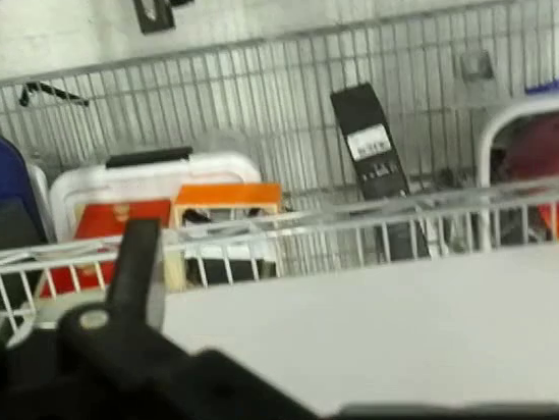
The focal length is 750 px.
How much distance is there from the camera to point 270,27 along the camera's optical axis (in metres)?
1.147

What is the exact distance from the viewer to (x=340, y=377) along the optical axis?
0.492 meters

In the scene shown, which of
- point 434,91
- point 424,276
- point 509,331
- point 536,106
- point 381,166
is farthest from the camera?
point 434,91

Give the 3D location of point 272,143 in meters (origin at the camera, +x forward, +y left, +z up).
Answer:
(1.227, 0.013, 0.111)

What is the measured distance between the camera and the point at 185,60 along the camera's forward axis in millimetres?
1183

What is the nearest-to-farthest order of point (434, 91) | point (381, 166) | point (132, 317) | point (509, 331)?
point (132, 317), point (509, 331), point (381, 166), point (434, 91)

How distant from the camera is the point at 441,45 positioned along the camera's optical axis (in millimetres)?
1124

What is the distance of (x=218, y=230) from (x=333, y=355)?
13.3cm

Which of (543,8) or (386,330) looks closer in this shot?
(386,330)

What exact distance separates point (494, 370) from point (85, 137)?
0.941m

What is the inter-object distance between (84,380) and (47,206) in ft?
3.149

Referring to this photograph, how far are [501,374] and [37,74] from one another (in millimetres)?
1012

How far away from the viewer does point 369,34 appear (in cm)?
112.8

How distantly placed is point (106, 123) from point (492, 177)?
62.6cm

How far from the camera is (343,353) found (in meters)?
0.508

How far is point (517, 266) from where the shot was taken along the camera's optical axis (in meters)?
0.544

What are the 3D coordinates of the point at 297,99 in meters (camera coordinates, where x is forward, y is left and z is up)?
(1.190, -0.028, 0.178)

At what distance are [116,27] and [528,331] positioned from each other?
3.052 feet

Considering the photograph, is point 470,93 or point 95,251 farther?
point 470,93

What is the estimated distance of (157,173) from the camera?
0.999m

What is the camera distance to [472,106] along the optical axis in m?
1.099

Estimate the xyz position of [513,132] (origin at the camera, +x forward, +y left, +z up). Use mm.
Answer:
(1005, -309, 104)

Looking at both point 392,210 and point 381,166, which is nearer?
point 392,210
